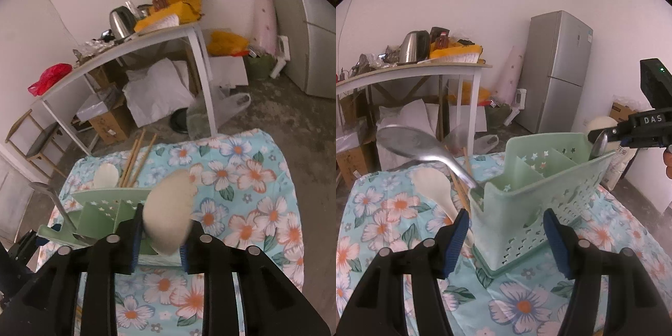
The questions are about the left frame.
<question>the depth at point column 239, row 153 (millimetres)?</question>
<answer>286</answer>
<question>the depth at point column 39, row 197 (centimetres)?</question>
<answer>123.8</answer>
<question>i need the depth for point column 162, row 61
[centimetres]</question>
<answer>101.4</answer>
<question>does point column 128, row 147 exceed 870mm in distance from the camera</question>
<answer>yep</answer>
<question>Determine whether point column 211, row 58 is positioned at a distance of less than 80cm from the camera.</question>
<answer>nope</answer>
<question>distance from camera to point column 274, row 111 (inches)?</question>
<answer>38.1</answer>
